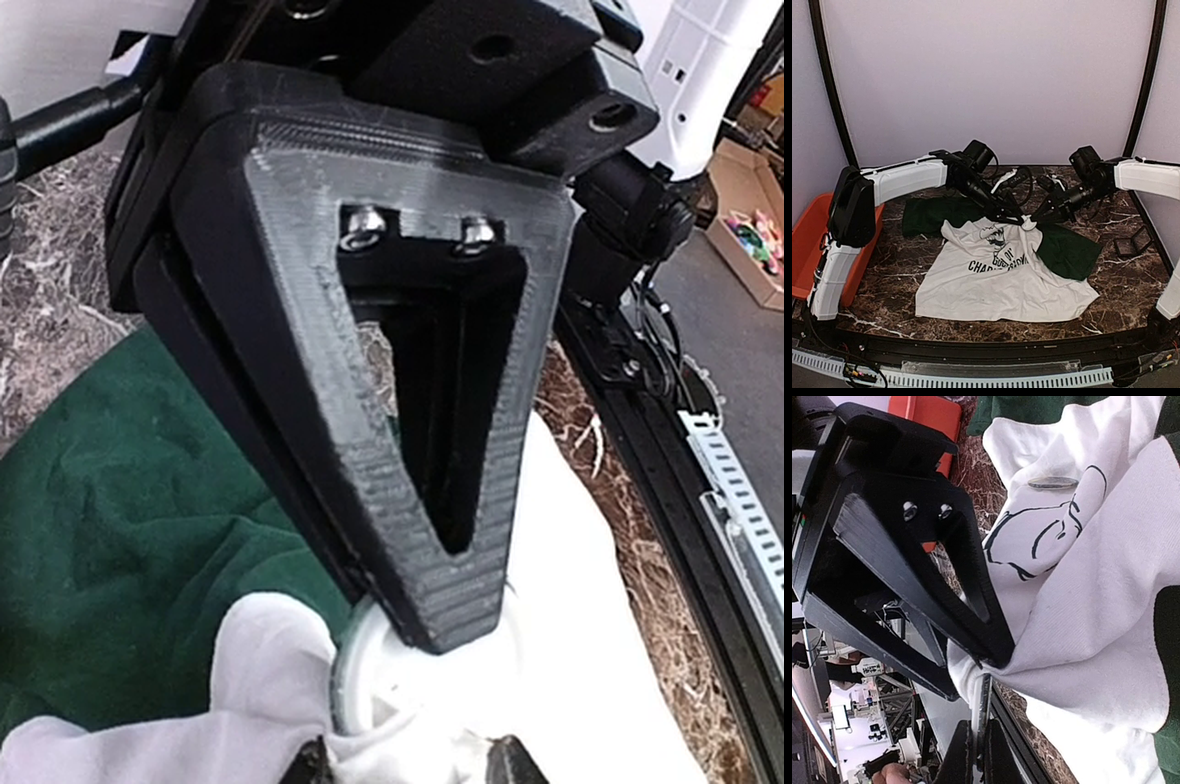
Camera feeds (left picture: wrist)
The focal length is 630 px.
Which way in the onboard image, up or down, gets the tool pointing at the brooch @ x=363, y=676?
Up.

